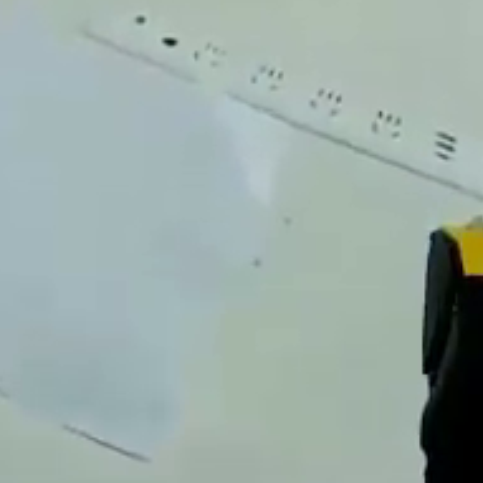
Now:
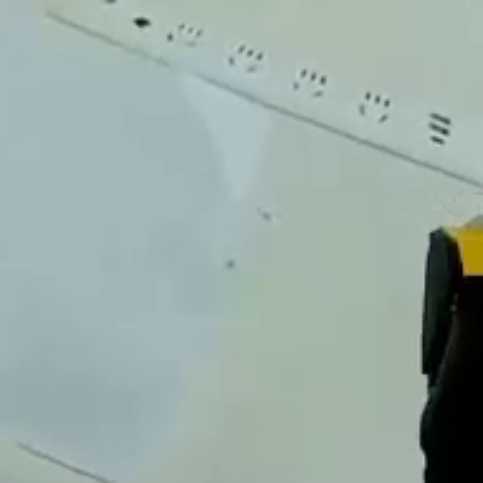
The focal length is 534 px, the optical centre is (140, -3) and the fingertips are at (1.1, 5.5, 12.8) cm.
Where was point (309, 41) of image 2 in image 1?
[325, 60]
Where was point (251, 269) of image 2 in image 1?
[269, 270]
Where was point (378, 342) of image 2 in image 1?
[384, 339]
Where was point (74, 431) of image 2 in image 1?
[104, 411]
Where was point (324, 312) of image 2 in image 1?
[336, 311]
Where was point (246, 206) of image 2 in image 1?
[262, 213]
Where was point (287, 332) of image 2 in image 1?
[300, 329]
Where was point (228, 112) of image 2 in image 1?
[250, 126]
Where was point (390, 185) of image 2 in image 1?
[399, 197]
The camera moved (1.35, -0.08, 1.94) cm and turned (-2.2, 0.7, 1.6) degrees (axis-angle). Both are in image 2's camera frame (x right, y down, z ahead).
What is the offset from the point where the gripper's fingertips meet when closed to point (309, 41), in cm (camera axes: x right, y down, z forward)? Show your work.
In image 1: (325, 60)
Lens distortion: small
Corrected for the turn = (325, 60) rotated by (2.2, -0.7, -1.6) degrees = (318, 34)
Shift in x = 318 - 309 = 9 px, too small to triangulate
Depth: about 34.5 cm
Right of the camera: about 11.4 cm
Down from the camera: about 3.0 cm
From the fingertips = (right, down, depth) - fingertips = (11.4, 3.0, 34.5) - (1.1, 5.5, 12.8) = (10.3, -2.5, 21.7) cm
If I closed now, would that point be between the fingertips? no
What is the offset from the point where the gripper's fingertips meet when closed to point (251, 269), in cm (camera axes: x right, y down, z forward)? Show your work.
In image 1: (269, 270)
Lens distortion: too large to triangulate
Depth: about 19.9 cm
Right of the camera: about 4.7 cm
Down from the camera: about 11.4 cm
From the fingertips = (right, down, depth) - fingertips = (4.7, 11.4, 19.9) - (1.1, 5.5, 12.8) = (3.6, 5.9, 7.1) cm
If I closed now, would that point be between the fingertips? no
